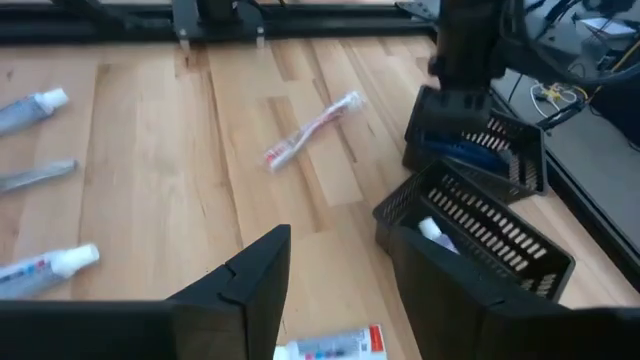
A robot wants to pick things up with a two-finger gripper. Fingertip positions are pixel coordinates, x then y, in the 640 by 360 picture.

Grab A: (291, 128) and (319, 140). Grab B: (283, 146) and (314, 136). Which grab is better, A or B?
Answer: A

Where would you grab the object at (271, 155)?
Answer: [[307, 119], [326, 133]]

